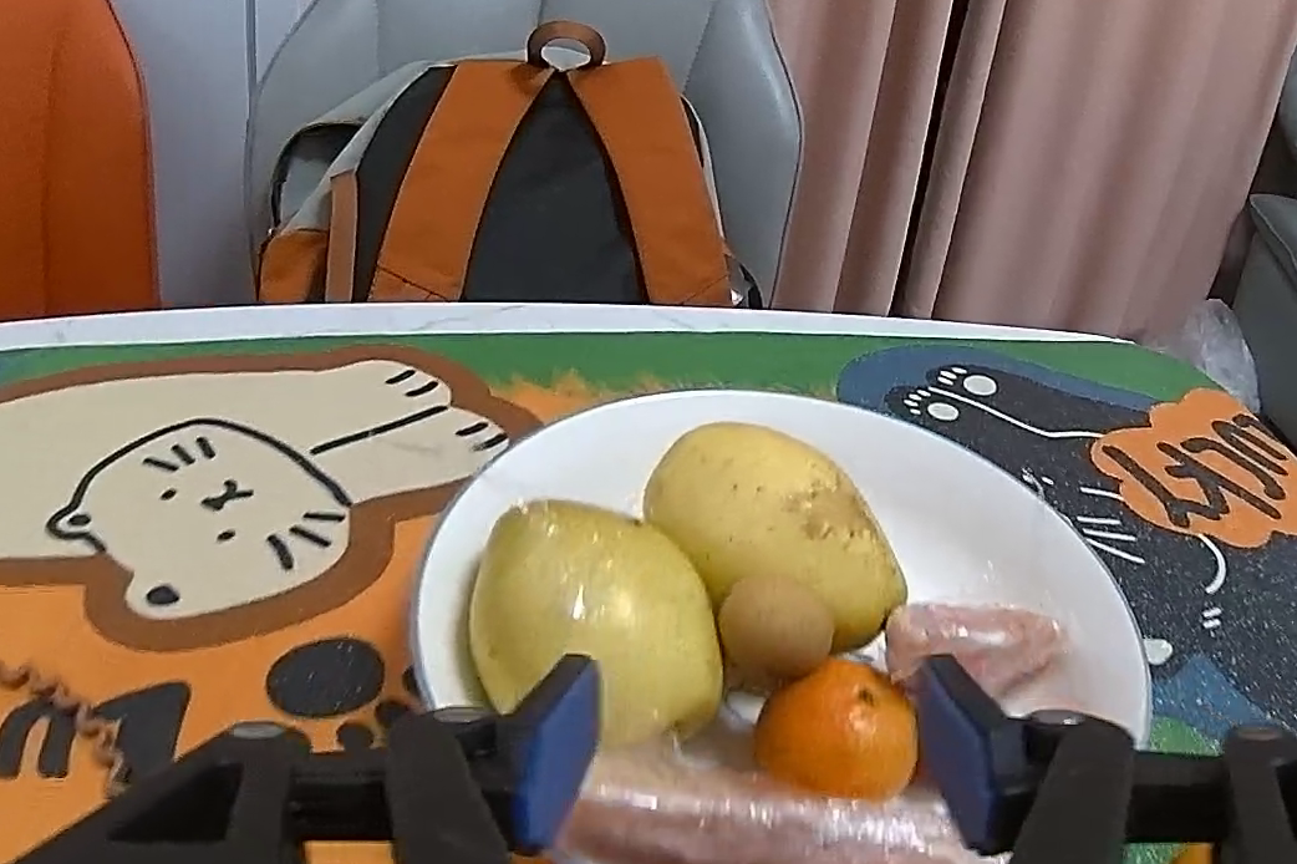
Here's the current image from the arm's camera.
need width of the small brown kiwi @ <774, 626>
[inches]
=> About 1.1 inches.
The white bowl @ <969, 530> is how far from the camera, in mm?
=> About 309 millimetres.
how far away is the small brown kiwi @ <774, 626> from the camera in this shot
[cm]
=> About 22.5 centimetres.
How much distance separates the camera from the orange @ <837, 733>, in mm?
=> About 215 millimetres.
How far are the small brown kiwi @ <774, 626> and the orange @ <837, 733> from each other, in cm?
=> About 3.0 centimetres.
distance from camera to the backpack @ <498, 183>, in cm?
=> About 63.7 centimetres.
